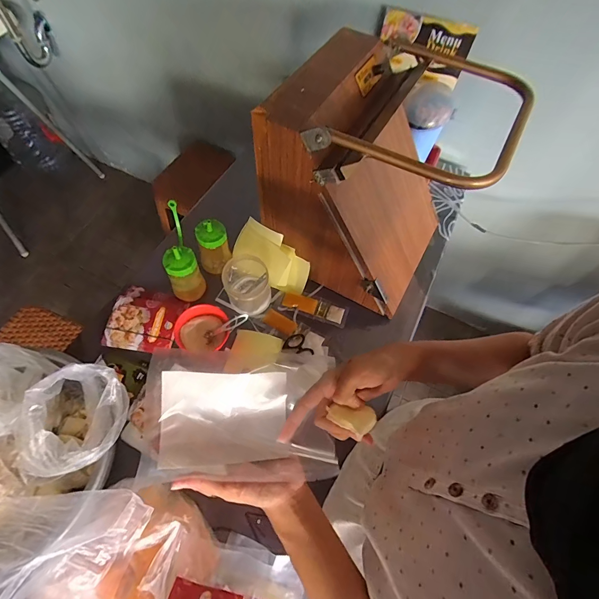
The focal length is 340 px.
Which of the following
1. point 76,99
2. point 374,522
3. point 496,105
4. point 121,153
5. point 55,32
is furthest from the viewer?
point 121,153

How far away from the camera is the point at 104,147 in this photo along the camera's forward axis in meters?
1.69

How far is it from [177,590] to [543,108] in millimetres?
1072

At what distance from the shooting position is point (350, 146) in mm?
452

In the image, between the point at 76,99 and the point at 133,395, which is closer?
the point at 133,395

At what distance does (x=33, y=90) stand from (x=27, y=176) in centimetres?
41.0

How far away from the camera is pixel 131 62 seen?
123.9 cm

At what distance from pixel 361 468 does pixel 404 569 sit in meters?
0.20

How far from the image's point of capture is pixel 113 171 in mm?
1828

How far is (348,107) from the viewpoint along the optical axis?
535 millimetres

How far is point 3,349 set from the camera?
488 mm

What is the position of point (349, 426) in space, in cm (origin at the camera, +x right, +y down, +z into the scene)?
(4.8, 12.2, 32.6)

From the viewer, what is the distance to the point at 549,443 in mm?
208

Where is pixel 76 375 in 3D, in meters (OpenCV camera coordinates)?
(-0.304, 0.103, 0.460)

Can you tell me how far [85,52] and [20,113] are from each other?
545mm

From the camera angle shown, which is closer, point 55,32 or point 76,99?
point 55,32

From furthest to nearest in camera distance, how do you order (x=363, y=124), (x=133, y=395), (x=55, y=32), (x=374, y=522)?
(x=55, y=32), (x=133, y=395), (x=363, y=124), (x=374, y=522)

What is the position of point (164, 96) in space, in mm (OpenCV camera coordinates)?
(-523, -783, 1303)

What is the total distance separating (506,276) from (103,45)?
169.5 centimetres

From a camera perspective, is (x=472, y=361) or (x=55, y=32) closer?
(x=472, y=361)

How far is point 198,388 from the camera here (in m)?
0.35

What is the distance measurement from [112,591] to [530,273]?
137.9cm

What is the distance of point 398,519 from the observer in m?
0.28
